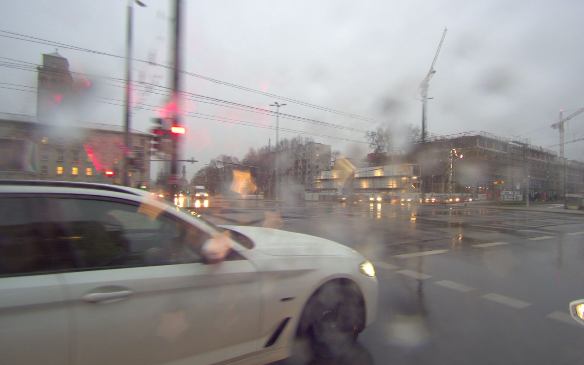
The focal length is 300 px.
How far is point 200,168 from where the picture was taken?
16927 millimetres

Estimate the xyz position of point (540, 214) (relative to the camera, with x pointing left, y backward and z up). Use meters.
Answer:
(-20.24, -24.67, -2.33)

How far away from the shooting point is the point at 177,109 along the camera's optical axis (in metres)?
9.95

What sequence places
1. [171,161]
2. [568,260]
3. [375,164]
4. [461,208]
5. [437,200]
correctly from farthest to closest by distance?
[375,164] > [437,200] > [461,208] > [568,260] > [171,161]

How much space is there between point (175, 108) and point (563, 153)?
28.8 meters

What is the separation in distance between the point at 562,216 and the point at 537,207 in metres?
1.80

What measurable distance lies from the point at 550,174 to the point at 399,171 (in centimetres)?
4756

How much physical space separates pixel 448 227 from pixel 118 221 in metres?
42.9

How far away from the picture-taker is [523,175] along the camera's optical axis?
3193cm

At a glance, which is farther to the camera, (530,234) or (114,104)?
(114,104)

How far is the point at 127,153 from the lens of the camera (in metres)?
18.4

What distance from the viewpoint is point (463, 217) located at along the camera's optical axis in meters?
33.1

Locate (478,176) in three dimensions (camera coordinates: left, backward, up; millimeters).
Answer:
(-29655, -48108, 1275)

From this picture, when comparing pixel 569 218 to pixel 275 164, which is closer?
pixel 569 218

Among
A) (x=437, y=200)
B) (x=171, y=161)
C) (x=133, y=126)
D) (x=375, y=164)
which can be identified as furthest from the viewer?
(x=375, y=164)

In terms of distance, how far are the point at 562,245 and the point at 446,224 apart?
1593 centimetres

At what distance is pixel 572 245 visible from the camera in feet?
76.3

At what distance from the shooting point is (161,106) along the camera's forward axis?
10.1m

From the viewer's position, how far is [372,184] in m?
76.2

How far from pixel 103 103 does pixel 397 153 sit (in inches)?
2868

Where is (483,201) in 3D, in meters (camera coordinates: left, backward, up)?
(-26.89, -42.51, -2.23)

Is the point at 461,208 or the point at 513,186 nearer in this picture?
the point at 461,208

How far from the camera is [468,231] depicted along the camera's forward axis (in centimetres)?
1006
